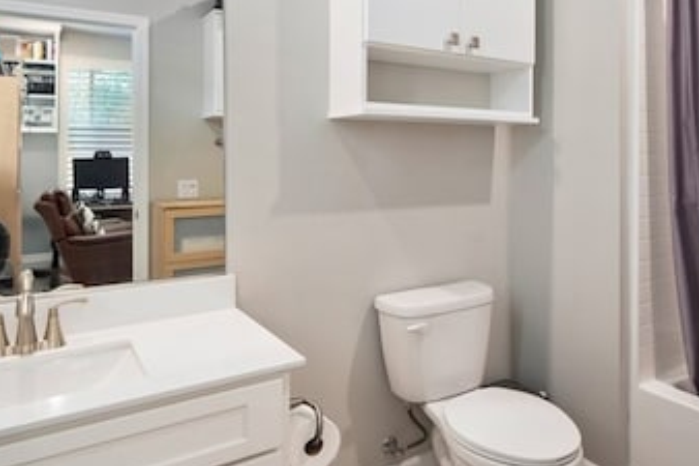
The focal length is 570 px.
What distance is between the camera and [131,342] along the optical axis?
1.54m

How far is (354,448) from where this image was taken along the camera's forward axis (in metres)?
2.05

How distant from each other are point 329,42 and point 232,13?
0.30 meters

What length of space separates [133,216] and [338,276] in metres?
0.62

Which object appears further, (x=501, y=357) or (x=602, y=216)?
(x=501, y=357)

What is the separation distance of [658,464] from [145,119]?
6.09 feet

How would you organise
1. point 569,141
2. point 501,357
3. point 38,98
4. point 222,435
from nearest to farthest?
1. point 222,435
2. point 38,98
3. point 569,141
4. point 501,357

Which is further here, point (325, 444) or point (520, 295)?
point (520, 295)

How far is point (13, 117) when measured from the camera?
5.22 feet

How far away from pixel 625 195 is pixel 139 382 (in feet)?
4.79

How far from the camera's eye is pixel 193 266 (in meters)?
1.75

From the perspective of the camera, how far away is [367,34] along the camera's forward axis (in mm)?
1643

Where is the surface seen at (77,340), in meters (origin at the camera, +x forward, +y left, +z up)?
(1.59, 0.62, -0.24)

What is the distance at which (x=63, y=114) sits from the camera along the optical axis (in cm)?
163

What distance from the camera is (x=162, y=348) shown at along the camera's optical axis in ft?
4.90

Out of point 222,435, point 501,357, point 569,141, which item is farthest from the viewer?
point 501,357

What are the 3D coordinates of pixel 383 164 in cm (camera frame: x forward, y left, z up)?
(198, -13, 24)

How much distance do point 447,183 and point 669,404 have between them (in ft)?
3.40

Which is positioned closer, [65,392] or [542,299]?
[65,392]

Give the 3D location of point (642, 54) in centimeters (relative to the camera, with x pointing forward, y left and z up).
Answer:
(172, -98, 59)

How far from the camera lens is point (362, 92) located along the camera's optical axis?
1.68 metres

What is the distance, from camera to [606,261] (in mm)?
1832

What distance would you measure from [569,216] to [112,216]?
142 centimetres
